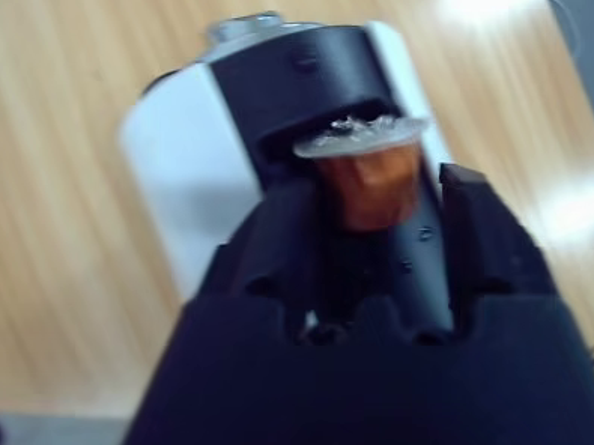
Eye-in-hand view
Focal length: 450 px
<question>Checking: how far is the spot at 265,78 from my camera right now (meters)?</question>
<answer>0.117 m</answer>
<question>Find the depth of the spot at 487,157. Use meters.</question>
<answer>0.383 m</answer>
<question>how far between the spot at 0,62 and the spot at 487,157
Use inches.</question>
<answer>14.5 in</answer>
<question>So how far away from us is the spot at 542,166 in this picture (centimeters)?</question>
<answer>39.6 cm</answer>
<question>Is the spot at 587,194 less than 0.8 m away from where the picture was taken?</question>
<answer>Yes</answer>
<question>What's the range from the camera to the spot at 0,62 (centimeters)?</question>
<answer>31.1 cm</answer>
